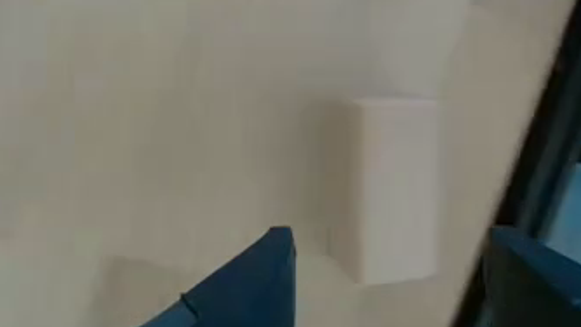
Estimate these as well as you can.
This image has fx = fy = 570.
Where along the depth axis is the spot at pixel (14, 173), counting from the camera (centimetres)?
18.0 centimetres

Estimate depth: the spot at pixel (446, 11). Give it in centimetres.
21.1 centimetres

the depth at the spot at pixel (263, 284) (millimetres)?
80 millimetres

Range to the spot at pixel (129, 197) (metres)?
0.192 metres

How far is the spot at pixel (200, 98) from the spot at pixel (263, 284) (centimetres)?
12.1 centimetres

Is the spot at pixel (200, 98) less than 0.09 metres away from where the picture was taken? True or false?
False

